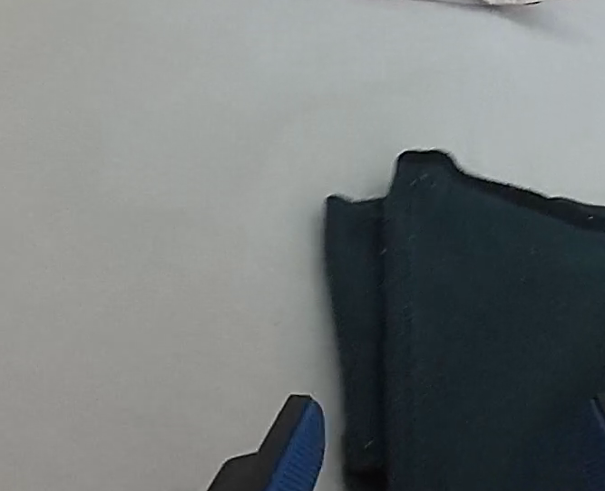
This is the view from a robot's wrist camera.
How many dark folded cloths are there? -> There is one dark folded cloth.
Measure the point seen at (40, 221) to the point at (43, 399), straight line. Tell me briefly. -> Just about 0.105 m.
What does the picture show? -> It shows a gripper's blue and black finger near a dark greenish folded cloth on a plain whitish surface, with a bit of another object at the top edge.
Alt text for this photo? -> A dark, folded piece of fabric lies on a pale surface, with a blue and black gripper finger at the bottom edge.
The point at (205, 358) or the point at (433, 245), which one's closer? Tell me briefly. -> Going with the point at (205, 358).
